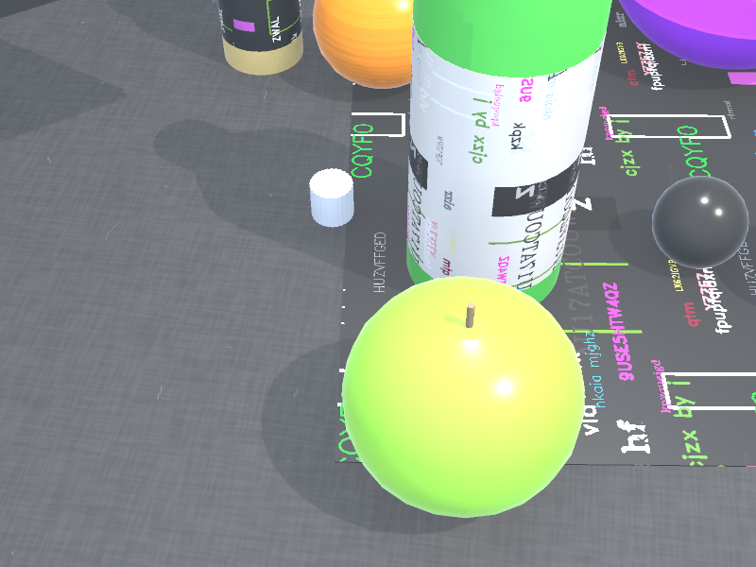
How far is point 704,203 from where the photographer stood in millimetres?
419

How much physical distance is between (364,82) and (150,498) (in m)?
0.239

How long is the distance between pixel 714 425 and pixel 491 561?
0.106m

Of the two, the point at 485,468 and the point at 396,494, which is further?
the point at 396,494

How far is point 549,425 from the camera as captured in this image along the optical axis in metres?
0.322

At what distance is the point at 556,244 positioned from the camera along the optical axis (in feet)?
1.350

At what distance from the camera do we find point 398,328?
332mm

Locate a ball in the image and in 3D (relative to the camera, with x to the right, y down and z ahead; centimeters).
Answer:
(700,222), at (13.3, -2.5, 41.8)

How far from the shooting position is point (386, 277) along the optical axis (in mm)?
444

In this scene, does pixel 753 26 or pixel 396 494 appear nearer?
pixel 396 494

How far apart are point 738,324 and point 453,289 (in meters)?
0.153

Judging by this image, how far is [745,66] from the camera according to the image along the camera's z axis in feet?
1.688

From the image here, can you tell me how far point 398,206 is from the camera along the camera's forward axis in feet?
1.551

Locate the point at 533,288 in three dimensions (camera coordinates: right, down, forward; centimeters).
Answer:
(6.5, 0.2, 42.2)

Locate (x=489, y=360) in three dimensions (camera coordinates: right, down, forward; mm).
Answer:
(35, 24, 319)

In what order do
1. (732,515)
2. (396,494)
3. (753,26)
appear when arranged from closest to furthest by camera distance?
(396,494) < (732,515) < (753,26)

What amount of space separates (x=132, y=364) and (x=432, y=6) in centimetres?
18.9

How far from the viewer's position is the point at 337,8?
19.23 inches
